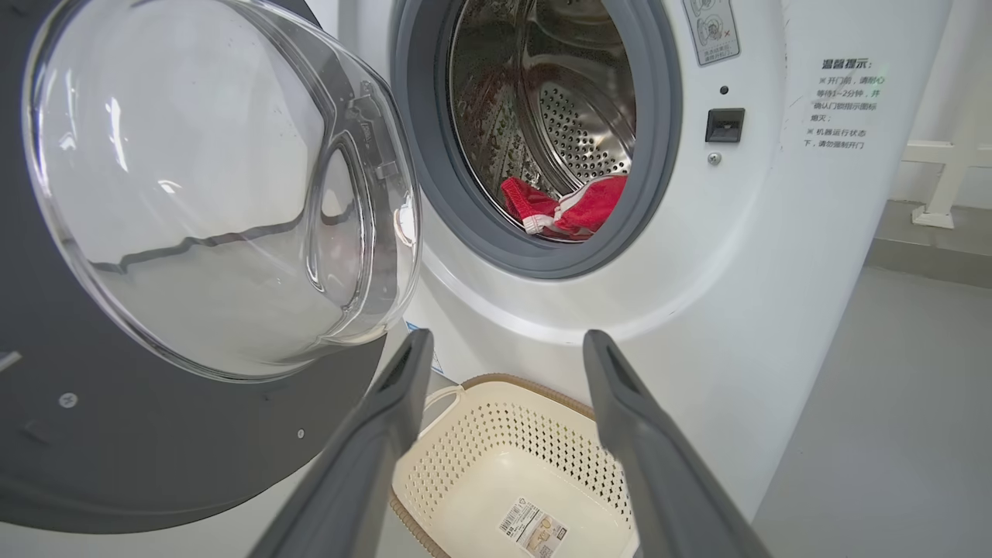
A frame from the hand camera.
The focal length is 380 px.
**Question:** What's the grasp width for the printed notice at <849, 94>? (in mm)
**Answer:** About 33 mm.

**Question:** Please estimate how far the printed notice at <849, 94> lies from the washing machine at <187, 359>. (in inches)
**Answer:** 16.1 in

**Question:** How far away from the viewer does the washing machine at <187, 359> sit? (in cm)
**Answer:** Estimated at 23.0 cm.

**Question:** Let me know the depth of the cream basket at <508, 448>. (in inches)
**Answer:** About 24.1 in from the camera.

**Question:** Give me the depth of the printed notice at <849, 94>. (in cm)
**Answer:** 19.4 cm from the camera.

